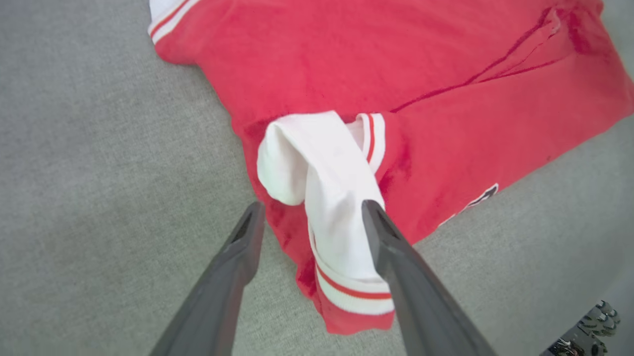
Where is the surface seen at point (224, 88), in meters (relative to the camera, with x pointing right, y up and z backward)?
(-0.061, 0.054, -0.159)

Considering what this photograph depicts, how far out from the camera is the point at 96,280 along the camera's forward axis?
0.14m

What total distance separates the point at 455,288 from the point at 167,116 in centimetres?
24.5

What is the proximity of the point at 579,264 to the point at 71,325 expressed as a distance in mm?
393

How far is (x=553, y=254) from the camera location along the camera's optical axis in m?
0.20

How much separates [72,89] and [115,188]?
77mm

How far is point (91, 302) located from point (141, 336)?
0.121 ft

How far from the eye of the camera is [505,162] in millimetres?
198

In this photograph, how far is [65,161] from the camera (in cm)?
14.7

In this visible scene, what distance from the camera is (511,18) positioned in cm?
22.6

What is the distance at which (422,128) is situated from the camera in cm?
17.9

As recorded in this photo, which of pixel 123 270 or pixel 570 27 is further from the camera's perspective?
pixel 570 27

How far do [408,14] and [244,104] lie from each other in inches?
6.40

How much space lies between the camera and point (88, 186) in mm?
147

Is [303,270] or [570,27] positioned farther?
[570,27]

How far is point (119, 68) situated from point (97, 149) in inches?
2.29

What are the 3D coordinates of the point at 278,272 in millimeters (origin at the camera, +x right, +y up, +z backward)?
(-26, -69, -164)

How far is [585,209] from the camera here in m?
0.21

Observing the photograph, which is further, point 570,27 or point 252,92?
point 570,27

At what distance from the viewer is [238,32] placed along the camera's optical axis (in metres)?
0.16

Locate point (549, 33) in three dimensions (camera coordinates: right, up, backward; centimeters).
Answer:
(23.1, 13.7, -22.7)
